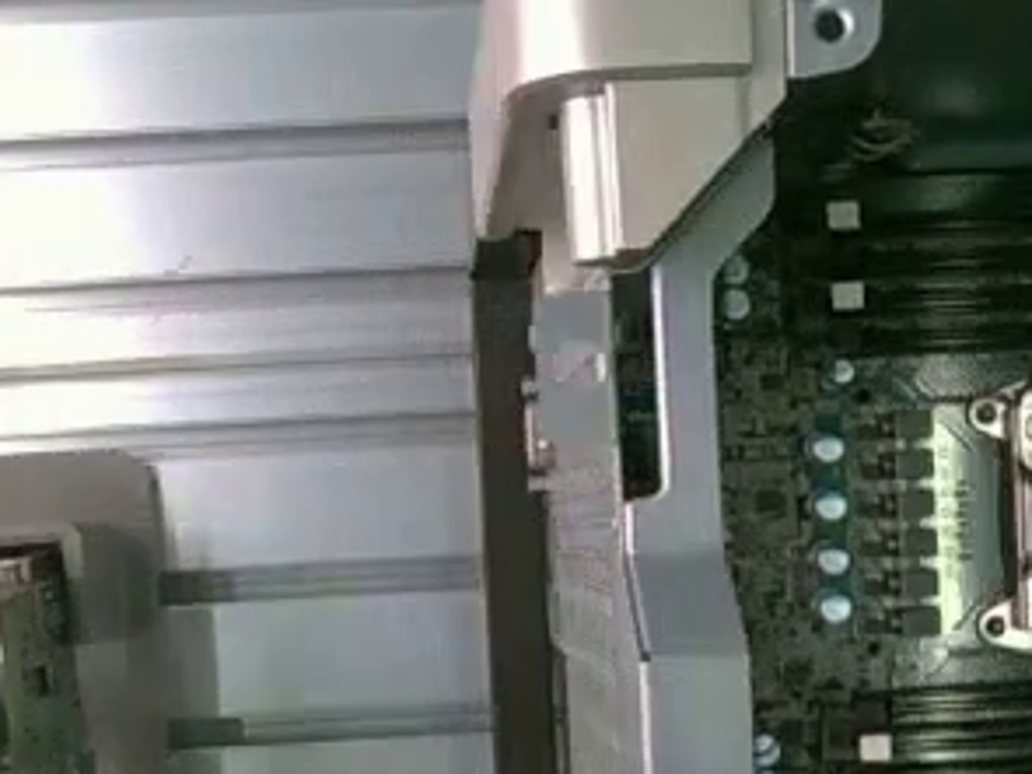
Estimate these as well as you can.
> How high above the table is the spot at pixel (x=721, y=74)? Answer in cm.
roughly 16.4 cm
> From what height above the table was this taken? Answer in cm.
roughly 37.6 cm
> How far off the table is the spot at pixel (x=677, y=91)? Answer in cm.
roughly 16.3 cm
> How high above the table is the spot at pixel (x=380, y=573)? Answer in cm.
roughly 0.0 cm
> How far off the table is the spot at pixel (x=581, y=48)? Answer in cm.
roughly 16.5 cm
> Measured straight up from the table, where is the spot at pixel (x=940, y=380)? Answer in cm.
roughly 1.6 cm
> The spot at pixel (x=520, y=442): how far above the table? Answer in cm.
roughly 1.6 cm
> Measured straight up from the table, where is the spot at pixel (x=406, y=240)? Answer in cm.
roughly 0.0 cm
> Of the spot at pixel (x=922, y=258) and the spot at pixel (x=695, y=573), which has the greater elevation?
the spot at pixel (x=695, y=573)
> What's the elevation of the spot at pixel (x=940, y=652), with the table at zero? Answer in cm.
roughly 1.5 cm
